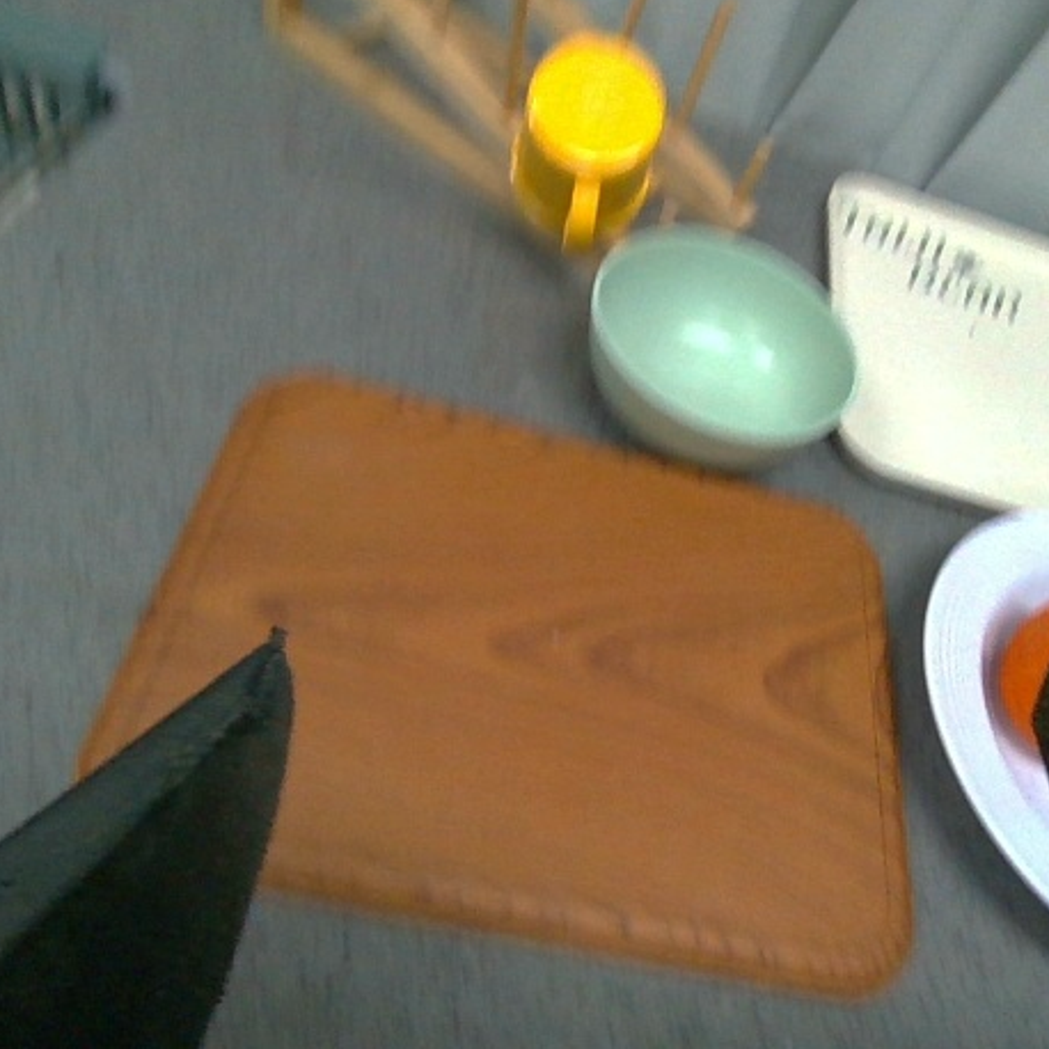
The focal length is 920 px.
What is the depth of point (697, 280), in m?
0.48
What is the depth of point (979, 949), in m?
0.34
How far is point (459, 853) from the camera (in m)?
0.31
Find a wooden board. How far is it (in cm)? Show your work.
Position in the image: (596, 722)
Edges: (155, 596), (896, 778)
Size in the image = sqrt((896 - 155)^2 + (778 - 596)^2) = 763 px
Actual size: about 29.9 cm
Depth = focal length * actual size / size in the image = 920 * 29.9 / 763 = 36.1 cm
